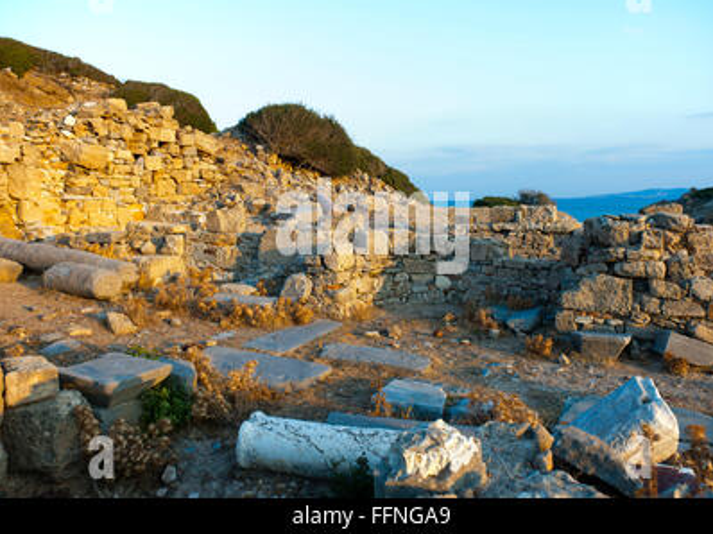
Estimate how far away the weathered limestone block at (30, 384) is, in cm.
267.4
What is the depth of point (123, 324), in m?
5.094
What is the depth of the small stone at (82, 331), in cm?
475.8
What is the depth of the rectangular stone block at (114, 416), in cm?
296.3
